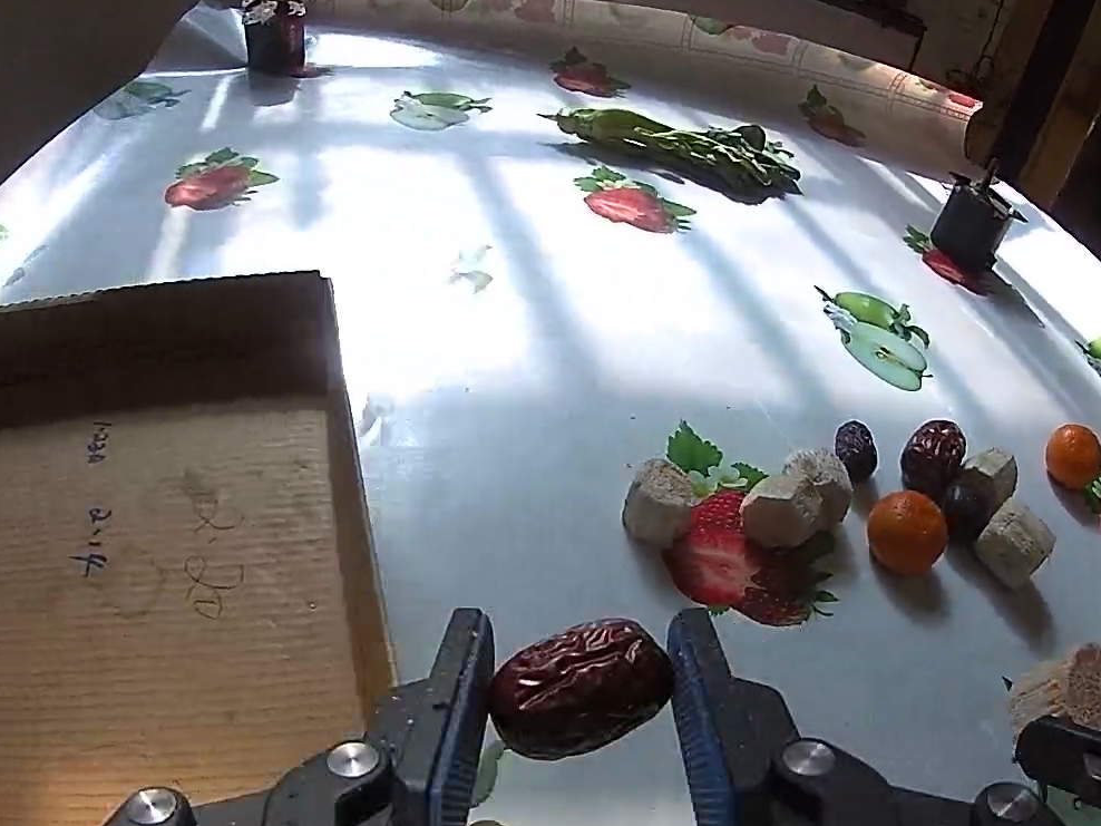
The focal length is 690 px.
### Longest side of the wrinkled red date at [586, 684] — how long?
3.0 centimetres

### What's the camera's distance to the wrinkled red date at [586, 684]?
10.3 centimetres

